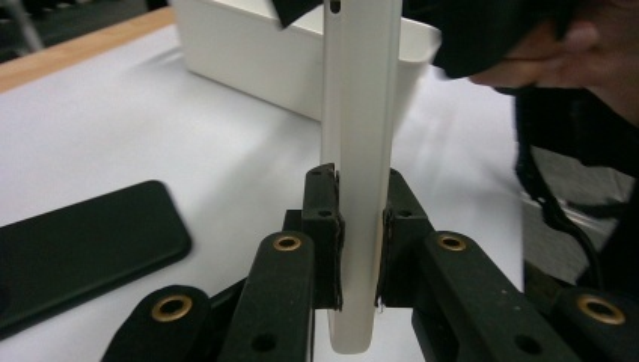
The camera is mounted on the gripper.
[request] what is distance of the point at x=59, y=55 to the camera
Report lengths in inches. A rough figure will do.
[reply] 17 in
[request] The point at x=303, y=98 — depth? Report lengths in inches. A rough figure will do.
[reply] 13 in
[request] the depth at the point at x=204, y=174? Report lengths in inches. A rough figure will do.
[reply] 11 in
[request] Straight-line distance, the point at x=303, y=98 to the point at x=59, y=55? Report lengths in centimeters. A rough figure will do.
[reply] 35 cm
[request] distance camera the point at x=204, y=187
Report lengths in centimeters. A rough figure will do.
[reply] 27 cm
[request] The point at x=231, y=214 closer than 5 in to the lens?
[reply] No
